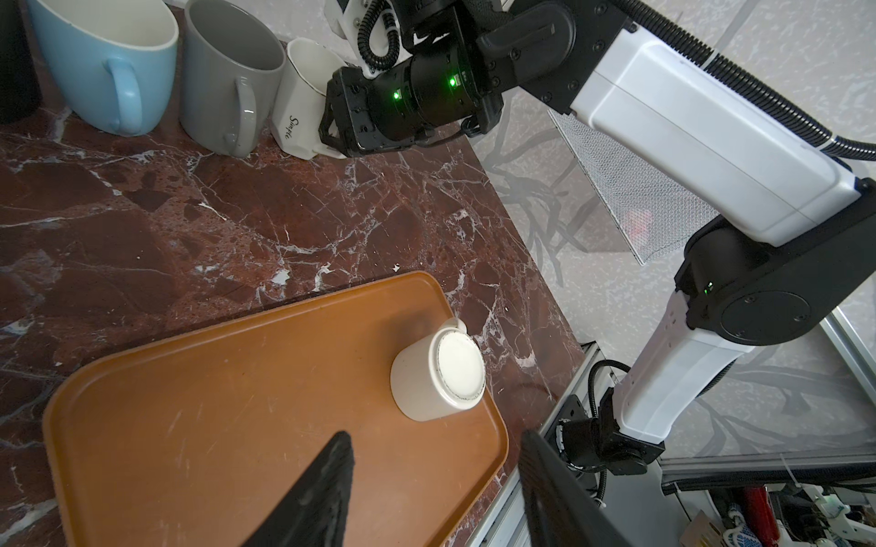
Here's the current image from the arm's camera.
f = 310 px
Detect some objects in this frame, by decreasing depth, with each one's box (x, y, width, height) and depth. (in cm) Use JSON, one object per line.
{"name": "white mug", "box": [269, 37, 77, 123], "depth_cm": 35.3}
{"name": "white mug", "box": [391, 318, 94, 104], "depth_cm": 30.8}
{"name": "gray mug", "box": [180, 0, 107, 157], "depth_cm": 27.0}
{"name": "brown tray", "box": [43, 272, 465, 275], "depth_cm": 23.4}
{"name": "light blue mug", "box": [28, 0, 151, 136], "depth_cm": 22.4}

